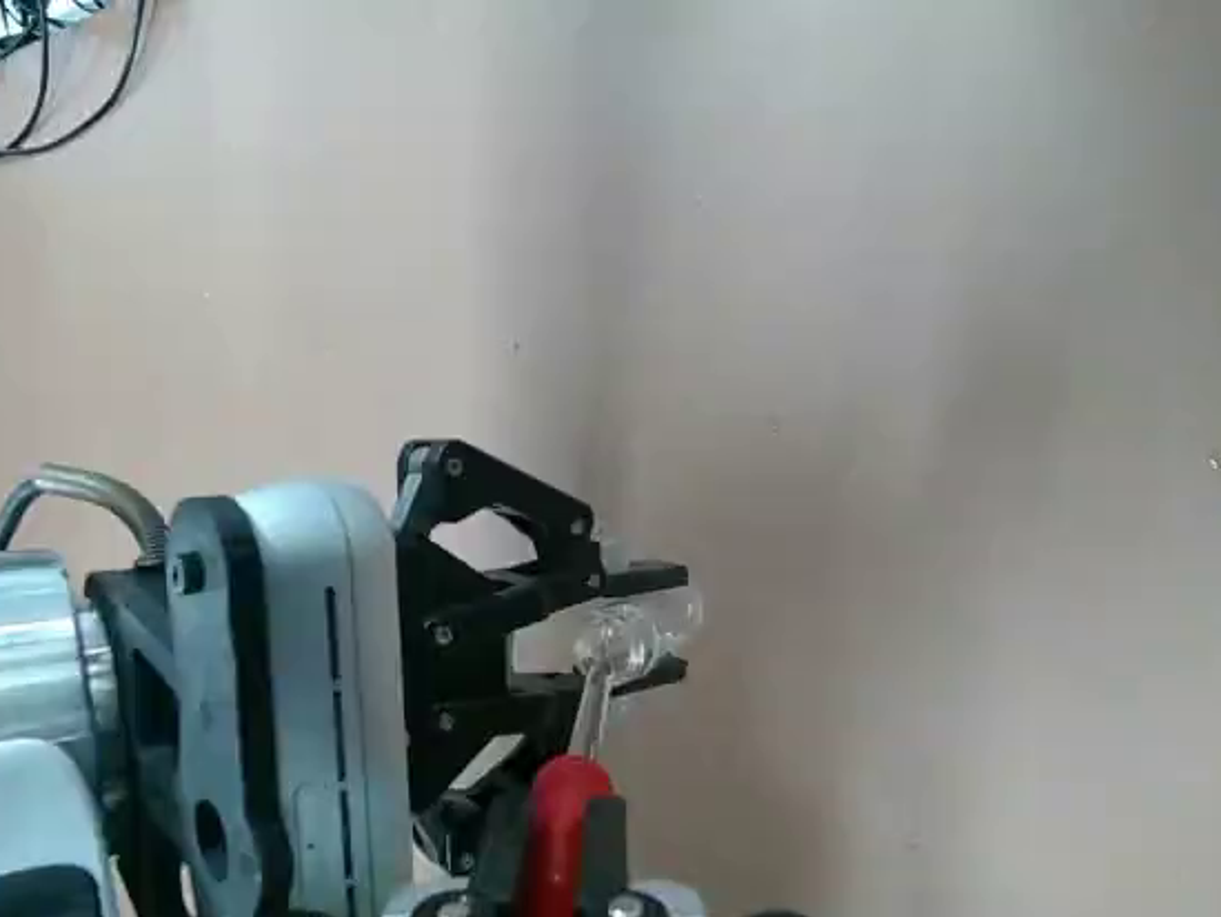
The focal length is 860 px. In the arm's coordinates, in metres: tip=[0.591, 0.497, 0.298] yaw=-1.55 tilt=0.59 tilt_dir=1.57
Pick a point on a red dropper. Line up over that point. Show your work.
Red dropper: at (560, 840)
Where the gripper would land: (942, 599)
Gap right in the image ≈ 0.008 m, after correcting for the viewing angle (in raw pixels, the point is left of the landing spot)
Gap up in the image ≈ 0.007 m, after correcting for the viewing angle (in raw pixels, the point is below the landing spot)
Image right, in the arm's axes = (cos(yaw), sin(yaw)) = (cos(-1.55), sin(-1.55)) = (0.021, -1.000)
Image up, in the arm's axes = (-sin(yaw), cos(yaw)) = (1.000, 0.021)
Move = gap right × image right + gap up × image up = 0.008 × (0.021, -1.000) + 0.007 × (1.000, 0.021) = (0.007, -0.008) m
Goal = tip + move = (0.591, 0.497) + (0.007, -0.008) = (0.598, 0.489) m
Length of the move = √(0.007² + (-0.008)²) = 0.011 m
Lined up before moving (within 0.02 m)? 0.011 < 0.02, so yes
